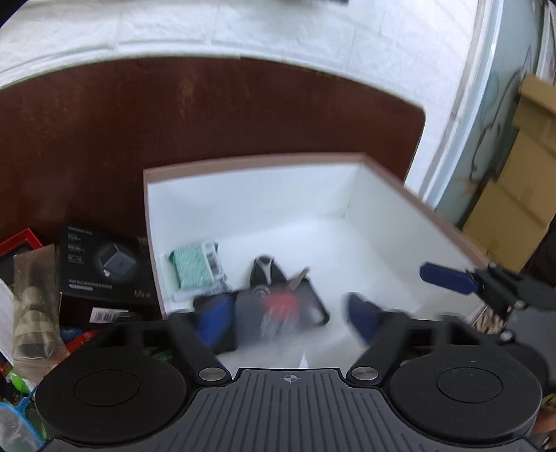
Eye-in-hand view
Q1. What's farther from the viewpoint: the spot at pixel [213, 176] or the spot at pixel [409, 270]?
A. the spot at pixel [409, 270]
B. the spot at pixel [213, 176]
A1. A.

Q2. What's farther from the viewpoint: the spot at pixel [359, 87] or the spot at pixel [141, 305]?
A. the spot at pixel [141, 305]
B. the spot at pixel [359, 87]
A2. B.

Q3. What's the range from the camera to the spot at pixel [319, 290]?
A. 0.31 m
B. 0.15 m
A3. A.

Q4. Depth to the spot at pixel [298, 127], please.
A. 0.43 m
B. 0.30 m
A4. B.

Q5. distance camera the spot at pixel [321, 311]
A. 0.15 m
B. 0.08 m
C. 0.28 m
D. 0.04 m
A5. C.

Q6. How far do you reckon the spot at pixel [359, 87] is from the spot at pixel [213, 176]?
A. 0.22 m
B. 0.12 m
A6. A.

Q7. Not the pixel distance, the real one: how far is the spot at pixel [321, 311] from the spot at pixel [409, 270]?
A. 0.14 m
B. 0.08 m
A7. A.

Q8. How far do you reckon the spot at pixel [319, 290] is from the spot at pixel [141, 305]?
A. 0.20 m
B. 0.11 m
A8. A.

